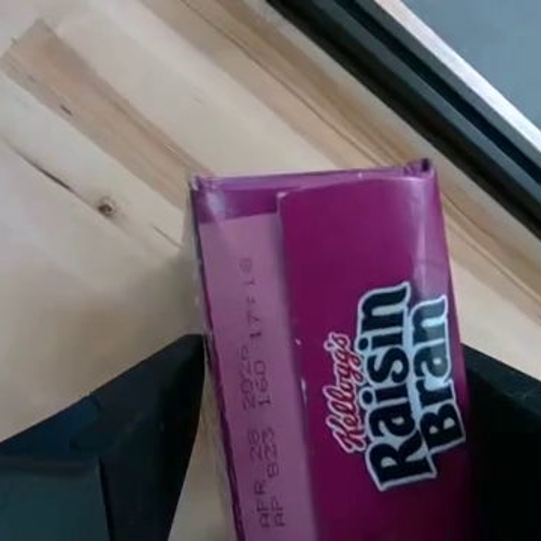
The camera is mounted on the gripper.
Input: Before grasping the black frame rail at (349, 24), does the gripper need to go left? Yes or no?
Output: No
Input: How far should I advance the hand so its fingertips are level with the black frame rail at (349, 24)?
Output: Approx. 5.4 inches
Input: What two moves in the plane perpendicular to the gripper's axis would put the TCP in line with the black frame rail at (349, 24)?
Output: Right by 0.8 inches; up by 3.4 inches
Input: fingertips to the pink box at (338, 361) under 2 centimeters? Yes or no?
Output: No
